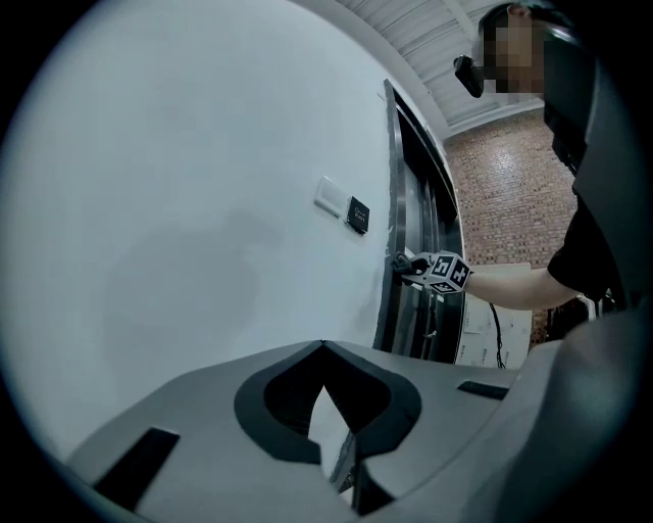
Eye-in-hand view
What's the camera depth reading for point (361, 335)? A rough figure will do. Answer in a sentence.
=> The z-distance from the camera to point (361, 335) is 399 mm.
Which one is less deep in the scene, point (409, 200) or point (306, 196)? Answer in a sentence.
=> Of point (409, 200) and point (306, 196), nearest the camera position is point (306, 196).
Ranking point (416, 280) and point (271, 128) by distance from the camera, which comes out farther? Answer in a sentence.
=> Comparing how far point (416, 280) and point (271, 128) are from the camera, the farther is point (416, 280).
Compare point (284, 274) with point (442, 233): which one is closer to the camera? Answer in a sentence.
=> When point (284, 274) and point (442, 233) are compared by distance to the camera, the closer is point (284, 274).
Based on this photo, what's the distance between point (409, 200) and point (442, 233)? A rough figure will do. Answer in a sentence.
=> Going straight from point (409, 200) to point (442, 233) covers 1001 mm.
